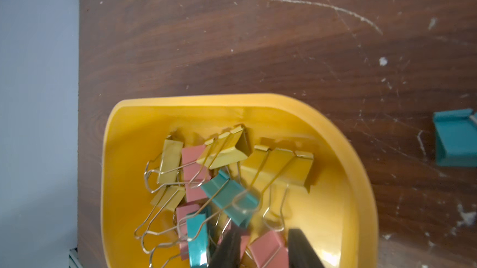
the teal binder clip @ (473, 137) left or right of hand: right
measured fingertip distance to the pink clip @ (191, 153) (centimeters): 13
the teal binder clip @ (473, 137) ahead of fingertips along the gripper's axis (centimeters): 2
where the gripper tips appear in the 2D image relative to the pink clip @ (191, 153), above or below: below
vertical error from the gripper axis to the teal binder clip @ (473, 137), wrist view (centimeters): 5 up
